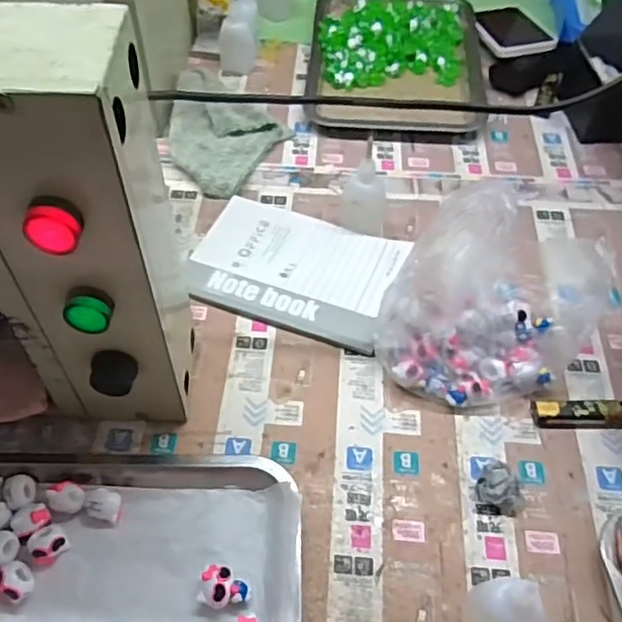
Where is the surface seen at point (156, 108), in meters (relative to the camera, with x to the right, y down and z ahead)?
(-0.175, -0.223, 0.715)

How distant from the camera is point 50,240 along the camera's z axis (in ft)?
1.05

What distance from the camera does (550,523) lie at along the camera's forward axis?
44.2 centimetres

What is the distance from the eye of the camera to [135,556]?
40.8 cm

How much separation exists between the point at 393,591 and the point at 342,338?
8.41 inches

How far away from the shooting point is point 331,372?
1.707 ft

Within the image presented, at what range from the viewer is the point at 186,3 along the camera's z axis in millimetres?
807

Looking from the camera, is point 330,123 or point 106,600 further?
point 330,123

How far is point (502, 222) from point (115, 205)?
12.22 inches

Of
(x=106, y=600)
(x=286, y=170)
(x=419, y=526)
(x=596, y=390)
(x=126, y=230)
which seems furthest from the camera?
(x=286, y=170)

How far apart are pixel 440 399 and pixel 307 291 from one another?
158 millimetres

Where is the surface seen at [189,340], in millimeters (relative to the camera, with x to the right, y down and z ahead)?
(-101, 26, 502)

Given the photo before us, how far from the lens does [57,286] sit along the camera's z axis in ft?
1.21

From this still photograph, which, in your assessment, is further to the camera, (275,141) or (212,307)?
(275,141)

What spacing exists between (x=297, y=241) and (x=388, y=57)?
32.8 cm

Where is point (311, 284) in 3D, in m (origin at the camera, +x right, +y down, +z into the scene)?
(-0.001, -0.022, 0.579)

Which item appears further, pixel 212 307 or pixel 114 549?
pixel 212 307

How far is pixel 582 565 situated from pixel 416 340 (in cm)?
21.0

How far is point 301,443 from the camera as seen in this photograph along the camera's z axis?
0.48 m

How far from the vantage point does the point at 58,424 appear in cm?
47.8

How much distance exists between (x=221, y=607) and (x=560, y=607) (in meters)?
0.23

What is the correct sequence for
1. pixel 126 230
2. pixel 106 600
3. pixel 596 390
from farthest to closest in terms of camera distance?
1. pixel 596 390
2. pixel 106 600
3. pixel 126 230

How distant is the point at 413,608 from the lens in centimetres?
39.8
